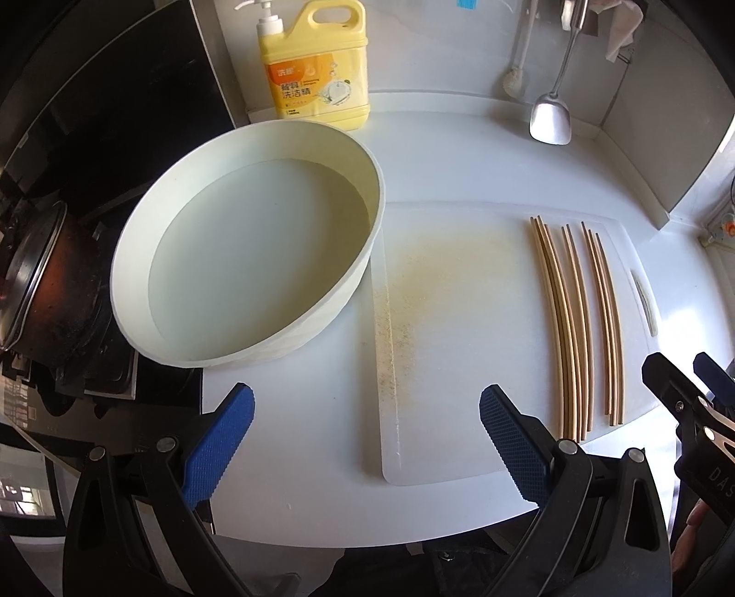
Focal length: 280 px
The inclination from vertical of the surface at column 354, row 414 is 90 deg.
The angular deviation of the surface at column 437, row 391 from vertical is 89 deg.
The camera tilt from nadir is 25 deg.
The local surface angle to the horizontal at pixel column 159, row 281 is 2 deg.
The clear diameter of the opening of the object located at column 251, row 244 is 27.6 cm.
